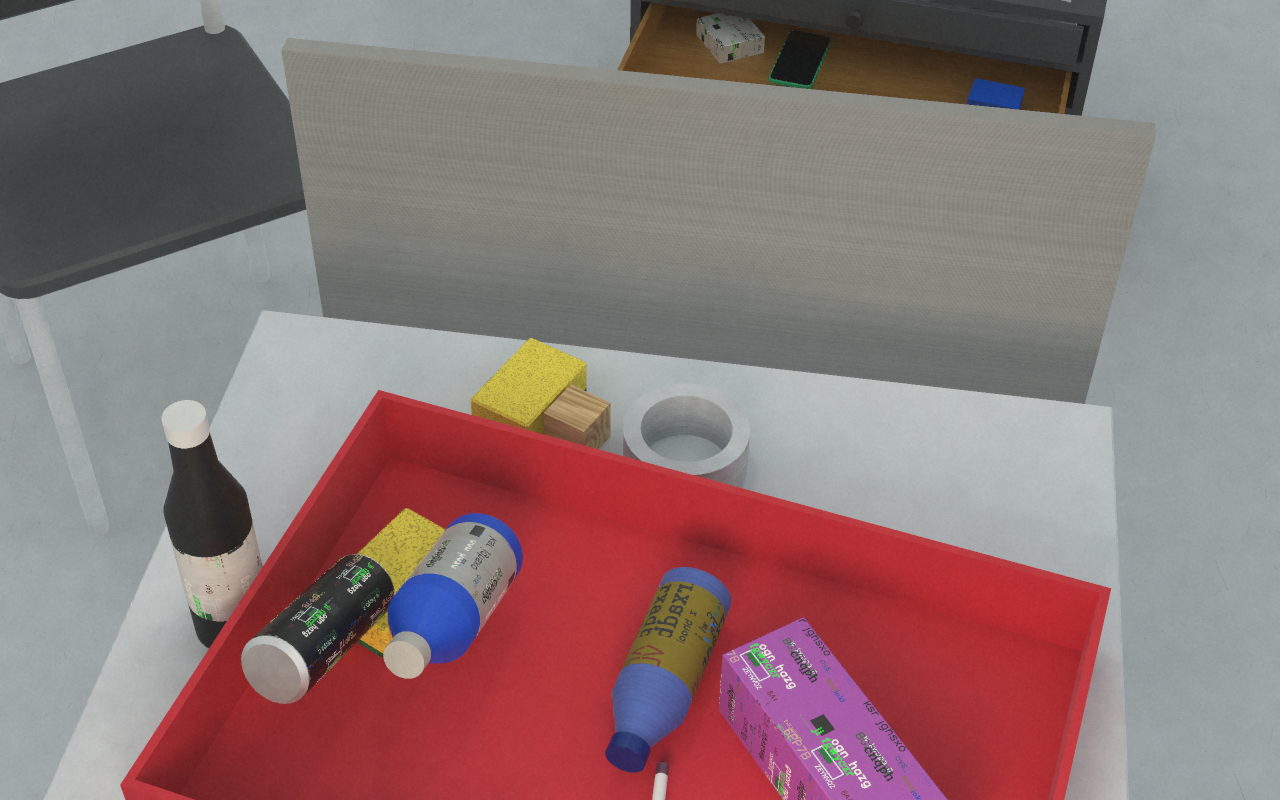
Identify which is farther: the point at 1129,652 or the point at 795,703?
the point at 1129,652

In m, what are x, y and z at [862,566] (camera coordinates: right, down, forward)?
(0.174, 0.130, 1.405)

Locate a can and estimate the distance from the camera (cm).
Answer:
[317,629], 124.6 cm

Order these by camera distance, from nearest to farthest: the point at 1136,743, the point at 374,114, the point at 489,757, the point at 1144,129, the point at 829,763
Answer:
the point at 829,763, the point at 489,757, the point at 1144,129, the point at 374,114, the point at 1136,743

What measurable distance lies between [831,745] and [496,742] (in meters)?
0.251

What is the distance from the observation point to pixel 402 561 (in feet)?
4.563

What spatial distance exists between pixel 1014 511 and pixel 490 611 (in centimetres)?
46.0

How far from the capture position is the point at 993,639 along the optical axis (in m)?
1.391

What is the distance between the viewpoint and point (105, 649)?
2.317 meters

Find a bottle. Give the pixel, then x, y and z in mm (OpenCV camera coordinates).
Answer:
(665, 663), at (18, 191, 1303)

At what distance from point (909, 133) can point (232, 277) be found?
4.920ft

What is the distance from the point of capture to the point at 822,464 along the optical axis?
152.2cm

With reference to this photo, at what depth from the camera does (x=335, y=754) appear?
1.312 m

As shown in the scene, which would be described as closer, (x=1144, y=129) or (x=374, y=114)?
(x=1144, y=129)

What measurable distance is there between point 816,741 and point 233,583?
1.447ft

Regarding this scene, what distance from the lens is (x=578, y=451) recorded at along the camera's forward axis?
56.25 inches

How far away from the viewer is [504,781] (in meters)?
1.297

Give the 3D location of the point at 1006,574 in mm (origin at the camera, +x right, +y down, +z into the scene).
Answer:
(276, 131, 1354)

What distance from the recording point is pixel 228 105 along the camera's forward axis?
93.42 inches
